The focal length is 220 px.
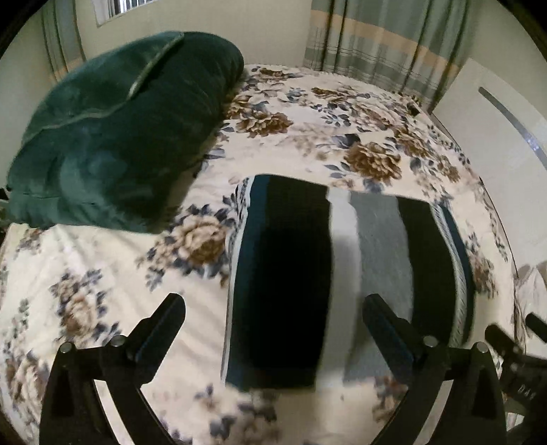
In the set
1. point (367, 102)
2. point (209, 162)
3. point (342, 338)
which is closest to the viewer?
point (342, 338)

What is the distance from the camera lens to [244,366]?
0.170 metres

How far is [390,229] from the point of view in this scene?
8.71 inches

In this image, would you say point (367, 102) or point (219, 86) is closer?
point (219, 86)

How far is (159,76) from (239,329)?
0.550m

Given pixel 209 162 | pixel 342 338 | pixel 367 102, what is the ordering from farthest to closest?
pixel 367 102, pixel 209 162, pixel 342 338

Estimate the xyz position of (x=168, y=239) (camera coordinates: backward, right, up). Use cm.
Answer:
(-34.6, -18.5, -2.8)

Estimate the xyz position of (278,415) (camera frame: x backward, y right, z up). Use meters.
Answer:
(-0.215, 0.006, -0.272)

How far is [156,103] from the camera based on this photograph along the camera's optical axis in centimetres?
34.5

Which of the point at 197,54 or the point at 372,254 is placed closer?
the point at 372,254

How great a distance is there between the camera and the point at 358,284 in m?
0.190

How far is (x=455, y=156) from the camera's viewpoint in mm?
586

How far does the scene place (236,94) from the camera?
2.045 ft

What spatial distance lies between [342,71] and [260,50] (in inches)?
18.07

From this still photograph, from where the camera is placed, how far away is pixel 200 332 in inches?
10.70

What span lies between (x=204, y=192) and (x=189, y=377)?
325 millimetres

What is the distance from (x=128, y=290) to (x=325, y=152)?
50.0cm

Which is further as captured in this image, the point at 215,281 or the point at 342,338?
the point at 215,281

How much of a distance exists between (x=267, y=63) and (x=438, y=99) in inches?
41.07

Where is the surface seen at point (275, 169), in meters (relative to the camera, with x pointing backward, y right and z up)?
(-0.442, 0.004, 0.110)

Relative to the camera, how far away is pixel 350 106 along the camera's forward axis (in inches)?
24.95

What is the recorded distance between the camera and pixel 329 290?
7.36 inches

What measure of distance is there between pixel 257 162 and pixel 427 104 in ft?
4.023
